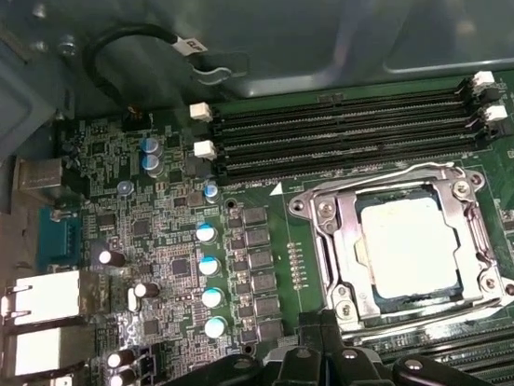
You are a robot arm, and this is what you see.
Input: Edge to edge, how wide is the cpu?
(A) 0.063 m
(B) 0.044 m
(C) 0.089 m
Output: B
Input: How far does the cpu lie from the point of view of this shot?
(A) 0.171 m
(B) 0.097 m
(C) 0.530 m
(D) 0.301 m
Output: A
